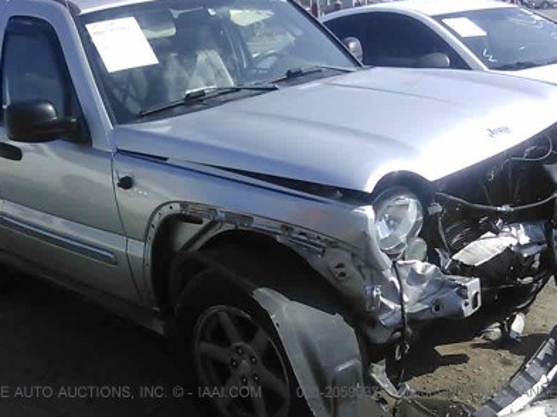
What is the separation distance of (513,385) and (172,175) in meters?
1.69

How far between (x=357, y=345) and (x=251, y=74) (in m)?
1.84

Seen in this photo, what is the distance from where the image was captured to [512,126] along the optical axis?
11.3ft

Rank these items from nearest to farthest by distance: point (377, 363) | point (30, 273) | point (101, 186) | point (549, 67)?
point (377, 363) → point (101, 186) → point (30, 273) → point (549, 67)

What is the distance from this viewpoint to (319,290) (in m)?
3.04

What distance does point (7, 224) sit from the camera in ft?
15.2

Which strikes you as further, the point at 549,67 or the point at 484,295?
the point at 549,67

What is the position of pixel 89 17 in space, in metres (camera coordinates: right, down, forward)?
(-0.98, -0.99, 3.99)

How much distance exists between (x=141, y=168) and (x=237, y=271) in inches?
29.5

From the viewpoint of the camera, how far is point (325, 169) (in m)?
2.91

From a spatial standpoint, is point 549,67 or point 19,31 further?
point 549,67

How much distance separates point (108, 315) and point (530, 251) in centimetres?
287

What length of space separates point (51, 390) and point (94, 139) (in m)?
1.47

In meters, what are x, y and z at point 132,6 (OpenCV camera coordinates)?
(-0.78, -1.08, 4.13)

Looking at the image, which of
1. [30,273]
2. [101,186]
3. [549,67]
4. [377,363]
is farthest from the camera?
[549,67]

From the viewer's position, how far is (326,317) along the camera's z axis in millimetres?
2918

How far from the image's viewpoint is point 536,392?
9.98ft

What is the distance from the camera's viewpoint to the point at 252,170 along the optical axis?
3.09 meters

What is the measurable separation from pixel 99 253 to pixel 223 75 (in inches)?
44.4

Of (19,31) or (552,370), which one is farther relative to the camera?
(19,31)

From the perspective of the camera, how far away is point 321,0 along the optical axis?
1174 inches

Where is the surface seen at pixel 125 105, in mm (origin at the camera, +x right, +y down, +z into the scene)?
(-747, -501, 3742)

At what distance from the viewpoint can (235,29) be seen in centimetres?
437
